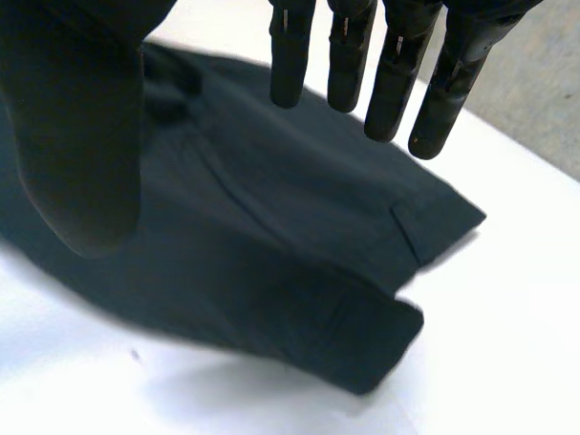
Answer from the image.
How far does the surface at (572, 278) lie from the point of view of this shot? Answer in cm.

The surface at (572, 278) lies at roughly 43.6 centimetres from the camera.

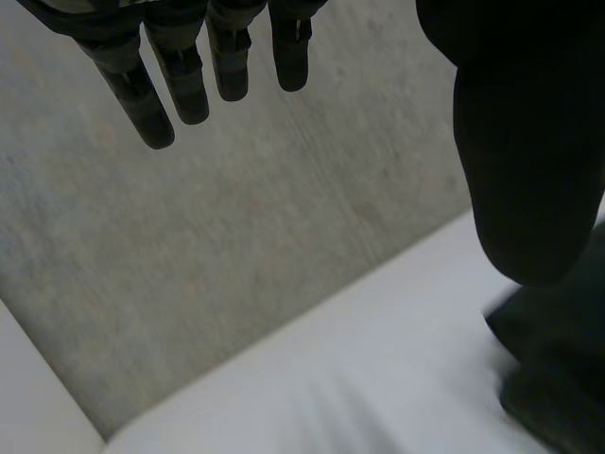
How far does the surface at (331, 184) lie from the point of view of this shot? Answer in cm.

The surface at (331, 184) lies at roughly 68.2 centimetres from the camera.

